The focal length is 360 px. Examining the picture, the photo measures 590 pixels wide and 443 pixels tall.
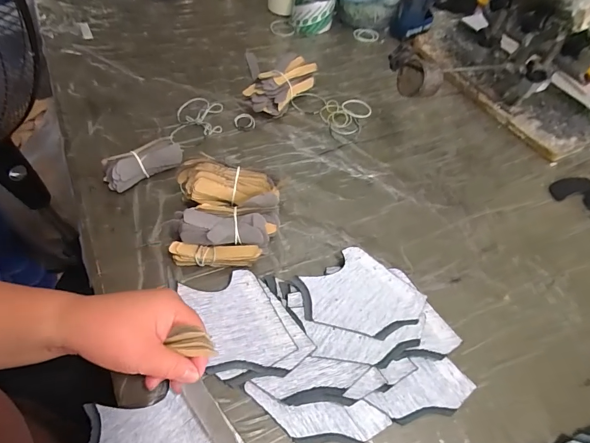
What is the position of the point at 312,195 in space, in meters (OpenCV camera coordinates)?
(0.022, -0.035, 0.492)

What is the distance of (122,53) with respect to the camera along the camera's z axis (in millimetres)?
627

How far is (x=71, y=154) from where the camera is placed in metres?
0.47

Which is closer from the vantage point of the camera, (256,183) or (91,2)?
(256,183)

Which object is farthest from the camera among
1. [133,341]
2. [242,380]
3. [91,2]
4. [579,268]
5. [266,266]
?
[91,2]

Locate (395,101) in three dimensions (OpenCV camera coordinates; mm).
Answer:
(166, -201, 628)

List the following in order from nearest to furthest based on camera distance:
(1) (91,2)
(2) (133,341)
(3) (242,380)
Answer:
(2) (133,341) < (3) (242,380) < (1) (91,2)

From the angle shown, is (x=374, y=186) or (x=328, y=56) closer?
(x=374, y=186)

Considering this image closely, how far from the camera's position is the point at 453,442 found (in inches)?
13.17

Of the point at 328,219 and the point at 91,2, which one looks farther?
the point at 91,2

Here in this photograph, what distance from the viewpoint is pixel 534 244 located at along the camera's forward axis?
0.48m

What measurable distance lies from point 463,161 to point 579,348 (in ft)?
0.92

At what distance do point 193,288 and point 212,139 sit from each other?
0.24 metres

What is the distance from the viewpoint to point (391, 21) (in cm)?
74.4

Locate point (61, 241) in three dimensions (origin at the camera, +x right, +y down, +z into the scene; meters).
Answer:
(-0.570, 0.050, 0.837)

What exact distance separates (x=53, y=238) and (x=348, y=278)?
77.2 centimetres

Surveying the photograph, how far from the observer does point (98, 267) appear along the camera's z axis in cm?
38.0

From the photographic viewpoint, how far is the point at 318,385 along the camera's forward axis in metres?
0.33

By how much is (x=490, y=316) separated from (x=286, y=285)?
0.751ft

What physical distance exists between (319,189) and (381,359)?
0.24m

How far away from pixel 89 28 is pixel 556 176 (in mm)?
814

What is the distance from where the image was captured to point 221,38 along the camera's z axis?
68.1 cm

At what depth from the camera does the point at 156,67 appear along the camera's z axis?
611mm
